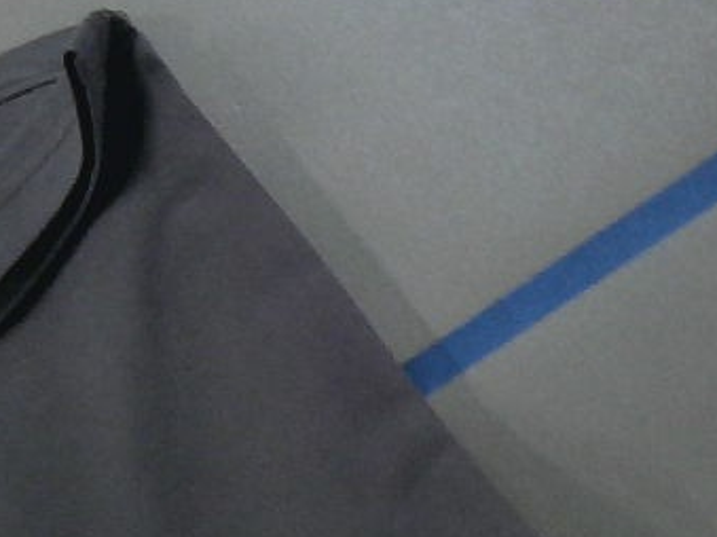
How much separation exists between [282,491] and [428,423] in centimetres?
3.9

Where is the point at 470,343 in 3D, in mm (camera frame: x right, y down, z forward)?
(27, 18, 231)

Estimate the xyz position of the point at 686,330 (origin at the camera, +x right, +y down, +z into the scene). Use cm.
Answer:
(7.3, 1.4, 21.8)

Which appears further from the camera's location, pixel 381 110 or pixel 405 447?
pixel 381 110

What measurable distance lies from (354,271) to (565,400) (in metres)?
0.061

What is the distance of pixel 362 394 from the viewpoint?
0.233 meters

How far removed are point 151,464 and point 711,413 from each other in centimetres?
13.6

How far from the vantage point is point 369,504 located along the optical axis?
0.226 m

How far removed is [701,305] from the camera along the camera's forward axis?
0.218 metres

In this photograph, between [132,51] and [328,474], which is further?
[132,51]

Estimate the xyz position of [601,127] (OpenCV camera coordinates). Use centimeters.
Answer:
(5.7, -3.3, 23.3)

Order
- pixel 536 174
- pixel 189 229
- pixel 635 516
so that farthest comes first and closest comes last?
pixel 189 229 > pixel 536 174 > pixel 635 516

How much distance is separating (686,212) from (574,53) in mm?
48

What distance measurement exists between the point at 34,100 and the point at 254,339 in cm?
10.1

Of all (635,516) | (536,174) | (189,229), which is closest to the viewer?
(635,516)

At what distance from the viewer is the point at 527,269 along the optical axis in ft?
0.758

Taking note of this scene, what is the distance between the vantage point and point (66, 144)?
274 mm

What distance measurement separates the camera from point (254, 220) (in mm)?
251

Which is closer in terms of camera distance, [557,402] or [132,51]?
[557,402]

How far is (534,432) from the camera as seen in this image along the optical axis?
223mm

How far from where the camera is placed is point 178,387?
24.8 cm

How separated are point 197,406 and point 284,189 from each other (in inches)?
2.37

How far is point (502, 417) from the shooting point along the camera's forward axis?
22.6 centimetres
